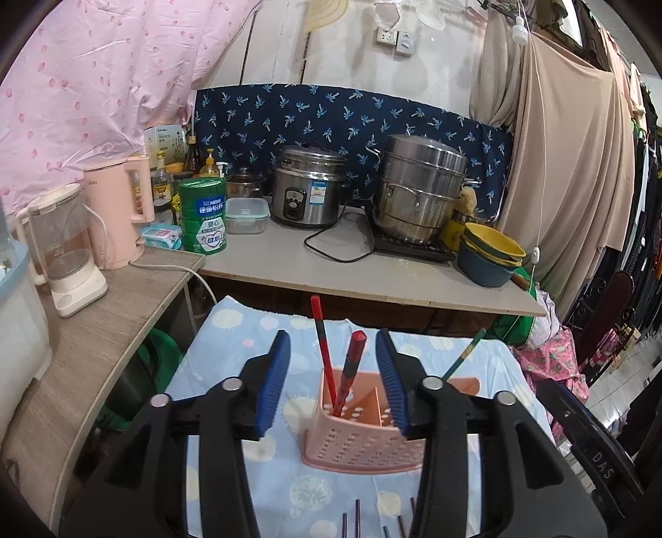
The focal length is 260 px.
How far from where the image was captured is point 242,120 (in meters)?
0.906

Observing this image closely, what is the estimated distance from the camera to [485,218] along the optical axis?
91.8 centimetres

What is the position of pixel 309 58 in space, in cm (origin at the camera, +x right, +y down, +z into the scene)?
(-10.0, -92.8, 84.2)

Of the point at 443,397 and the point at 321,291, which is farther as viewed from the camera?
the point at 321,291

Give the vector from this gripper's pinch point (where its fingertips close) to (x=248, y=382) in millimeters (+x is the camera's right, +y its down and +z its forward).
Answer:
(-29, 4, -52)

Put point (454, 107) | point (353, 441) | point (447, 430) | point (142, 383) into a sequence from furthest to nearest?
point (454, 107) → point (142, 383) → point (353, 441) → point (447, 430)

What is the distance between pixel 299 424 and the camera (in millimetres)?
303

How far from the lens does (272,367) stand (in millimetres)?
87

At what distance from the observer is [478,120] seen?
3.004 feet

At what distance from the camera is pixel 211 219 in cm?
56.6

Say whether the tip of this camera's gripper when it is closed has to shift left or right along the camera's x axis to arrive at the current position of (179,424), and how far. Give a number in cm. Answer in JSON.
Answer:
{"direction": "left", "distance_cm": 4.9}

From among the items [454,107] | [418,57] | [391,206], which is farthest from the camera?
[454,107]

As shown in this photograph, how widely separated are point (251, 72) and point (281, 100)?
0.269 m

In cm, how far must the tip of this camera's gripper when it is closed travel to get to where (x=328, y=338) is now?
34.5

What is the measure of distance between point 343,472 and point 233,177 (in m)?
1.004

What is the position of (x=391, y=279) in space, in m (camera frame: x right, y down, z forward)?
(0.156, 0.029, 0.656)

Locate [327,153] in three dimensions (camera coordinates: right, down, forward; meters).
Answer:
(-0.014, -0.372, 0.766)

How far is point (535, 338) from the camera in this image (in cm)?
72.2

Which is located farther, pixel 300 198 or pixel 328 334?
pixel 300 198

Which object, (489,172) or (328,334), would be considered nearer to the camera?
(328,334)

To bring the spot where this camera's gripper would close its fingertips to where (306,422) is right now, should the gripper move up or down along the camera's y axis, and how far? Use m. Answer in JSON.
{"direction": "down", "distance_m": 0.180}

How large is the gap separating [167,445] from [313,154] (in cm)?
79.4

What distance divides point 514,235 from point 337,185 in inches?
33.38

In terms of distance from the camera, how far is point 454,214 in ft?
2.920

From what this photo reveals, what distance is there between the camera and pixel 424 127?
35.17 inches

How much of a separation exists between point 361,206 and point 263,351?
0.879 m

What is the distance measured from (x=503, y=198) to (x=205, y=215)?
3.770 feet
